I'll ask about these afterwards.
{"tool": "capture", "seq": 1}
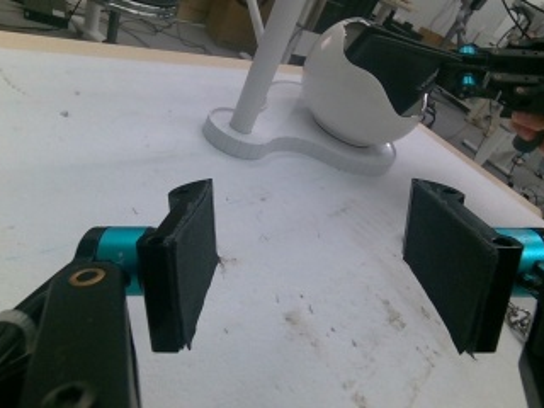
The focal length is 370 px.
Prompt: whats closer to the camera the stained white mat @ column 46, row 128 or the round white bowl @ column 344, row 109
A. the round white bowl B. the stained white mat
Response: B. the stained white mat

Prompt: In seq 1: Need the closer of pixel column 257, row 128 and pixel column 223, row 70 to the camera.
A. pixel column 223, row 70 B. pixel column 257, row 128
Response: B. pixel column 257, row 128

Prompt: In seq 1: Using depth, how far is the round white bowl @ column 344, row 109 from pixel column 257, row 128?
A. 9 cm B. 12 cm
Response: A. 9 cm

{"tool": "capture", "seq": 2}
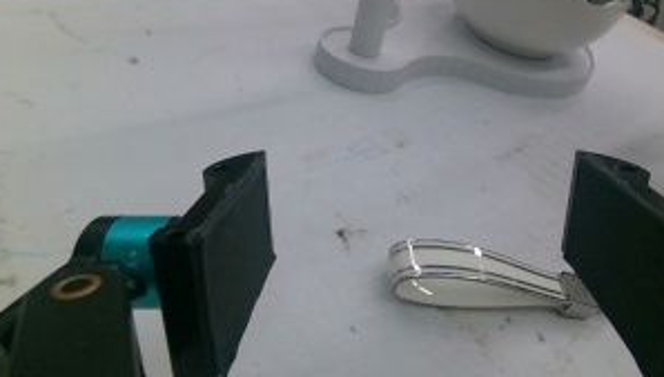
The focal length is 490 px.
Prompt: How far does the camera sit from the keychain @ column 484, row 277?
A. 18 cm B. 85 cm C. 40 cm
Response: A. 18 cm

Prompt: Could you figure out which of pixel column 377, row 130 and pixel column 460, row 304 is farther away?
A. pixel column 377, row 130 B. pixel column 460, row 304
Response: A. pixel column 377, row 130

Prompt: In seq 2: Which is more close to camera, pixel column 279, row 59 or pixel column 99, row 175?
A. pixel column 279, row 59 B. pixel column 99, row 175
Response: B. pixel column 99, row 175

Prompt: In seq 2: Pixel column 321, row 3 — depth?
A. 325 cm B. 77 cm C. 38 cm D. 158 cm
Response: C. 38 cm

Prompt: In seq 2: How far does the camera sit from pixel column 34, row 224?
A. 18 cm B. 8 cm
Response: A. 18 cm

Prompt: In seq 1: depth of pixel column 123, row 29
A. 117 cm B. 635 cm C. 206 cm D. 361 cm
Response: C. 206 cm

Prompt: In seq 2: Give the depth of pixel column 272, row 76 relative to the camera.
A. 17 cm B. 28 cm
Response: B. 28 cm

